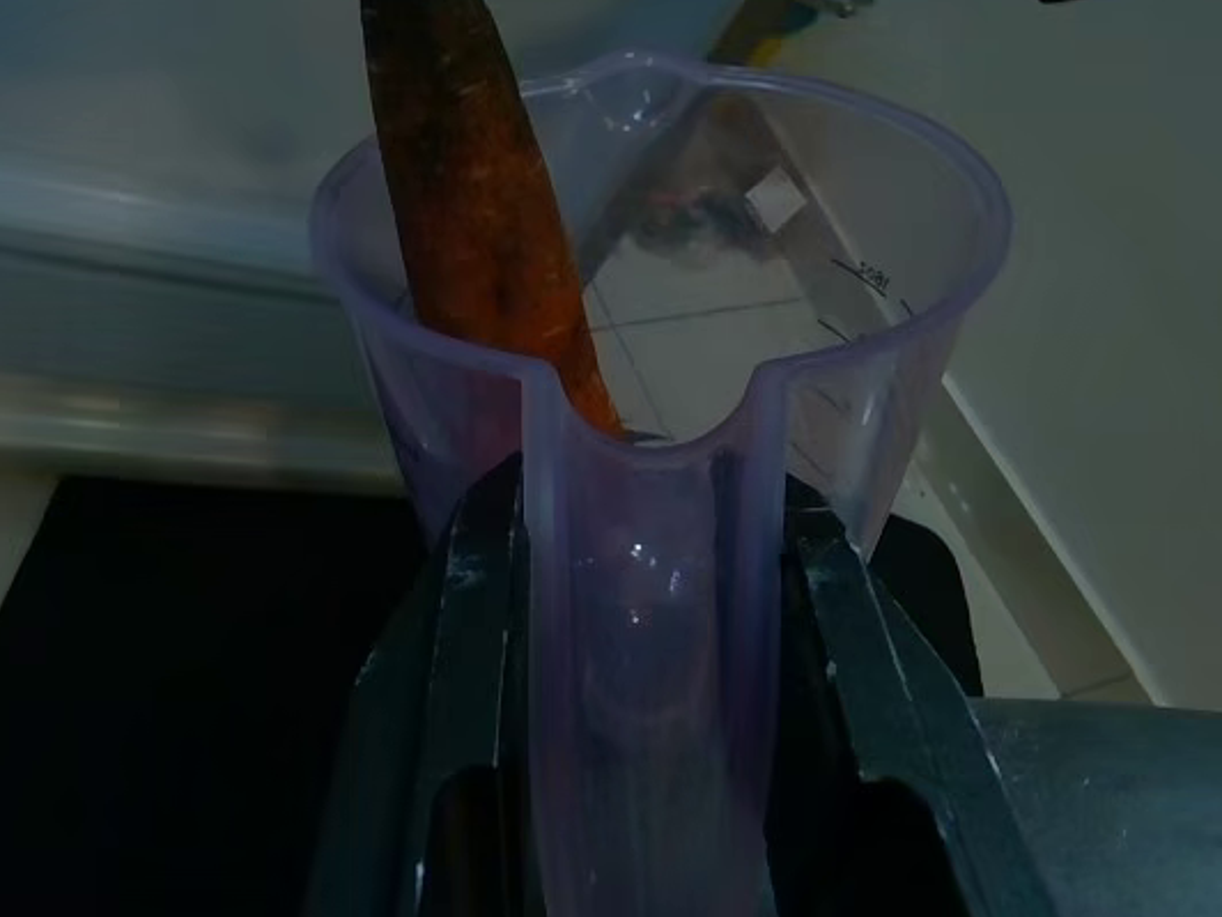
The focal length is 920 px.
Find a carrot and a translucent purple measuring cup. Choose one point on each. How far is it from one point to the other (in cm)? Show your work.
Carrot: at (469, 139), depth ≈ 13.1 cm
Translucent purple measuring cup: at (664, 509), depth ≈ 9.3 cm
Difference in the image plane ≈ 5.3 cm
Depth difference = 13.1 − 9.3 = 3.8 cm
Distance = √(difference in the image plane² + depth difference²) = √(5.3² + 3.8²) = 6.5 cm
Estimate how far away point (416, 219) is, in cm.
13.6
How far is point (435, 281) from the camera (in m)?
0.14
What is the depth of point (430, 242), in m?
0.14
